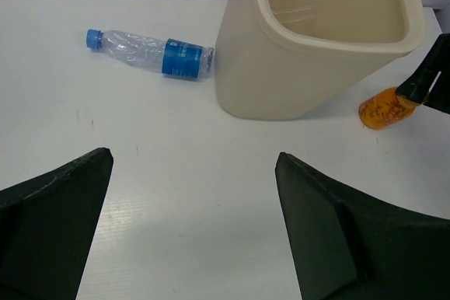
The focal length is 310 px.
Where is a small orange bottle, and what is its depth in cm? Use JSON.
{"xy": [385, 109], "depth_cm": 53.9}
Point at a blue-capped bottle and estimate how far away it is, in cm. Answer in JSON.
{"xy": [171, 57], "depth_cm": 51.5}
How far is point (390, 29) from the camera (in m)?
0.376
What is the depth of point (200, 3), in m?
0.622
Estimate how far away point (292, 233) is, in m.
0.122
